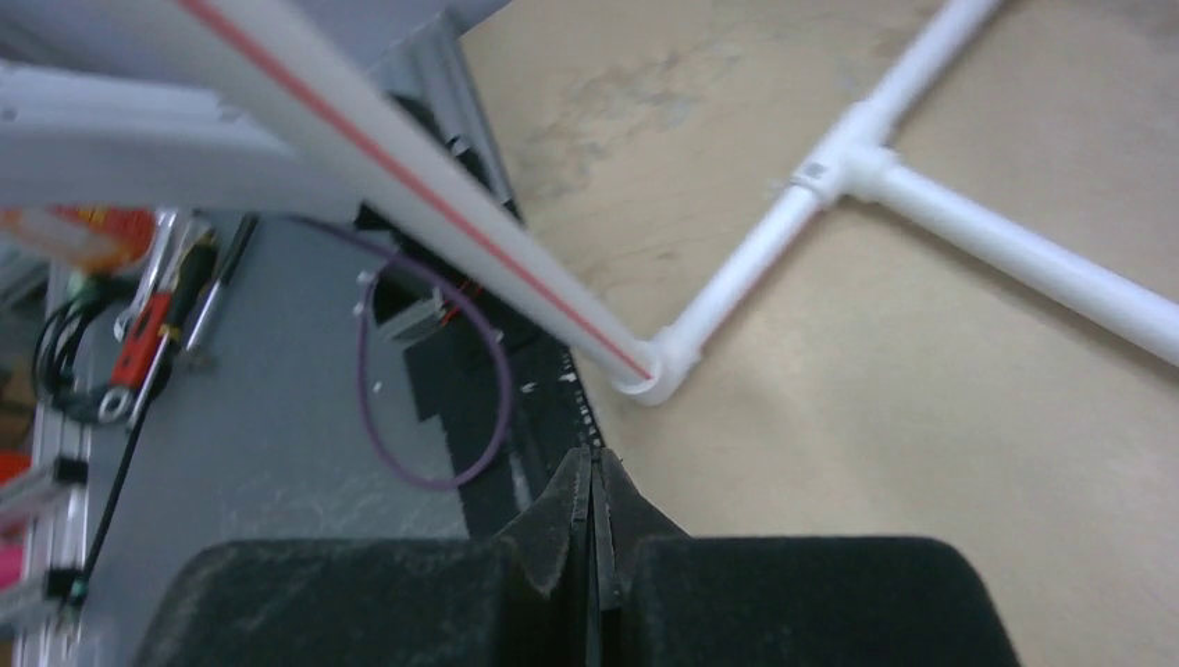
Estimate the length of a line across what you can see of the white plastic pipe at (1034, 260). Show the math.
Real size ≈ 2.4 cm
Edges: (1023, 282), (1046, 239)
Size in pixels = √((1046 − 1023)² + (282 − 239)²) = 49 px
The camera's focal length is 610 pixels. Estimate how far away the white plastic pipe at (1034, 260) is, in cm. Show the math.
Depth = focal length × real size / size in pixels = 610 × 2.4 / 49 = 29.9 cm
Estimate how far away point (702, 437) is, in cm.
38.4
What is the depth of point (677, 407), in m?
0.396
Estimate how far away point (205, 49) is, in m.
0.115
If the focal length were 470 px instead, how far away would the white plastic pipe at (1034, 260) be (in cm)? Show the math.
Depth = focal length × real size / size in pixels = 470 × 2.4 / 49 = 23.0 cm
